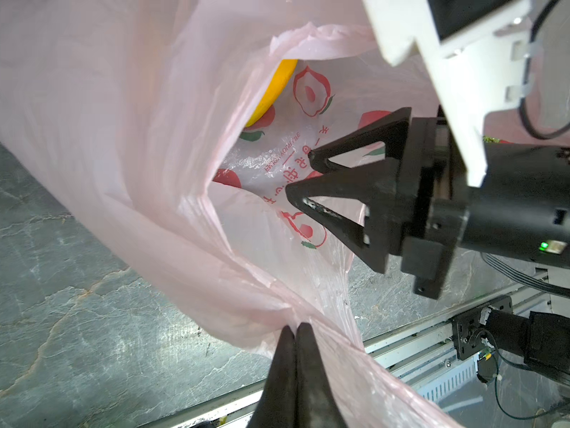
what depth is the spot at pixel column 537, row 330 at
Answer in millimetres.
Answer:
375
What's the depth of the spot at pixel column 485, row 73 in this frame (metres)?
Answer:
0.090
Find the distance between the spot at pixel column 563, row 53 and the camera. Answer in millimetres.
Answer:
538
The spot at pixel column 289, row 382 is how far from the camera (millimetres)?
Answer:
71
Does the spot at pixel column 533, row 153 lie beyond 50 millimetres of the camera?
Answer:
yes
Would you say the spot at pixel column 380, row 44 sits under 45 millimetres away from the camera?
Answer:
no
